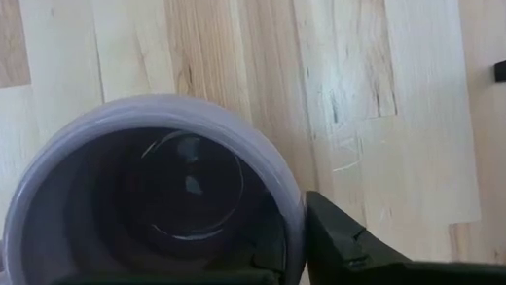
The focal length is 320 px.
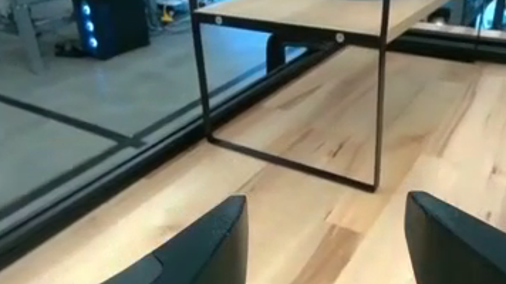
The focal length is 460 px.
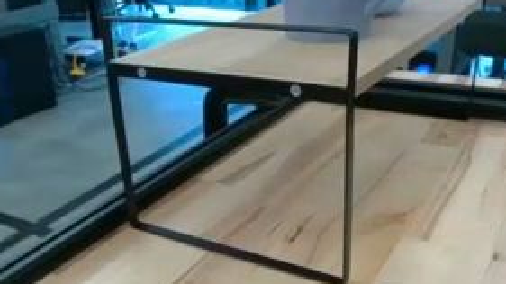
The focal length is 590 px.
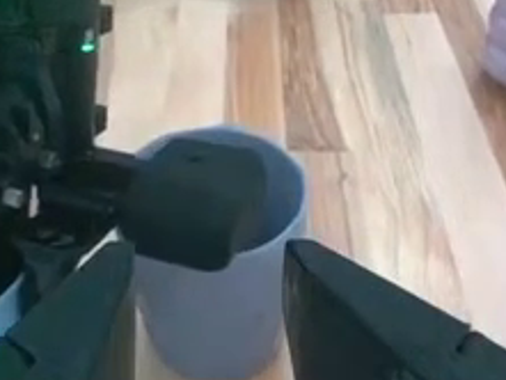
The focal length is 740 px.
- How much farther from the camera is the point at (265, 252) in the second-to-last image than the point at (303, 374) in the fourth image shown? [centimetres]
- 36.9 centimetres
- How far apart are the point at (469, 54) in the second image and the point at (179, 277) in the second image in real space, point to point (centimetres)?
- Approx. 75.5 centimetres
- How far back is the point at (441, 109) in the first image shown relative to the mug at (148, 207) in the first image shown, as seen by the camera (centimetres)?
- Approx. 5.2 centimetres
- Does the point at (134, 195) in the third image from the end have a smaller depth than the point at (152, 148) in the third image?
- Yes
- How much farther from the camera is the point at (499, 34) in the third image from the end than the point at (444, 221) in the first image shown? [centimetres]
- 57.4 centimetres
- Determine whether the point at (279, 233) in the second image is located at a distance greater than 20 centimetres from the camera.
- Yes
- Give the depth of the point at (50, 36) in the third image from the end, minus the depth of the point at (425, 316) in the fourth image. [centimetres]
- 358.2 centimetres
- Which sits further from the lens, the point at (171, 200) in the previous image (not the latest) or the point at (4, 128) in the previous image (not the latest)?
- The point at (4, 128) in the previous image (not the latest)
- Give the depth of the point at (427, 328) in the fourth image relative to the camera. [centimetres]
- Approx. 8.0 centimetres
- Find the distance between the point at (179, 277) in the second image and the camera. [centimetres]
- Approx. 6.7 centimetres
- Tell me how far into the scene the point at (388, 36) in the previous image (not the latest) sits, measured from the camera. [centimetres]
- Approx. 50.5 centimetres
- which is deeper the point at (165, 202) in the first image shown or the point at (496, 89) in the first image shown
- The point at (496, 89) in the first image shown
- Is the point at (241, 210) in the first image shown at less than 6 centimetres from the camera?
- No
